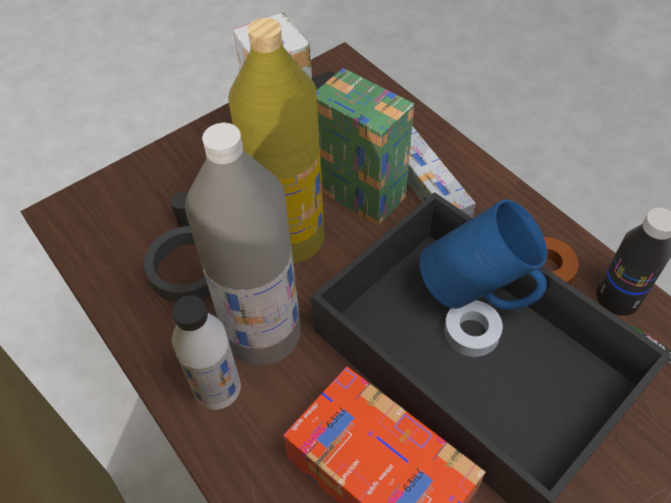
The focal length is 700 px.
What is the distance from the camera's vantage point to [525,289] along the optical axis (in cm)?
79.3

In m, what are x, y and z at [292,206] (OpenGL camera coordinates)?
(-0.047, 0.050, -0.768)

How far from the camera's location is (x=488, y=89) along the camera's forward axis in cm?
227.2

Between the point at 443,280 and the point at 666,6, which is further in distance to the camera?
the point at 666,6

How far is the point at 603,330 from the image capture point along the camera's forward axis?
0.736 meters

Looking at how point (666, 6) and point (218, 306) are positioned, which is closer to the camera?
point (218, 306)

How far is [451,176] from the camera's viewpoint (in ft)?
2.897

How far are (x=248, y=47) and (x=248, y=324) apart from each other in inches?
12.58

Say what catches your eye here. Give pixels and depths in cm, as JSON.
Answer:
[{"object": "bottle", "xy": [205, 353], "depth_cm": 65.2}, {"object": "box", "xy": [381, 460], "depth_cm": 64.6}]

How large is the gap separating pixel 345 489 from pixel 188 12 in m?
2.281

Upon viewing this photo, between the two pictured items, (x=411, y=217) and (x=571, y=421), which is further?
(x=411, y=217)

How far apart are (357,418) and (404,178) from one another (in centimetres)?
32.9

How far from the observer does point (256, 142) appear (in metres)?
0.688

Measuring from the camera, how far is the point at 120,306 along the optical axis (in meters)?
0.824

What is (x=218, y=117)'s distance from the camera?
3.307 ft

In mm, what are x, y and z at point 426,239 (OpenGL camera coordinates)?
(113, 15, -869)

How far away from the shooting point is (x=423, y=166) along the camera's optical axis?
0.894 m

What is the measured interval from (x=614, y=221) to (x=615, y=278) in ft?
4.177
